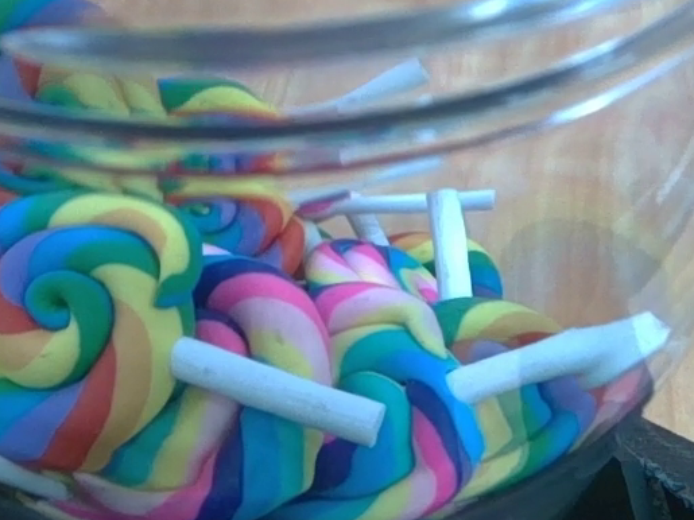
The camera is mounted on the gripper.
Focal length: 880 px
**What distance separates pixel 58,504 from the camera?**
roughly 70 mm

**Distance of pixel 78,403 from the lens?**
roughly 68 mm

**From where this photo was taken, how far away is pixel 228,373?**
roughly 67 mm

**Range to pixel 298,491?**
roughly 67 mm

**what is distance of pixel 7,439 to the camera**
roughly 69 mm

**What's the z-distance of pixel 240,306 from the camera?**
roughly 71 mm

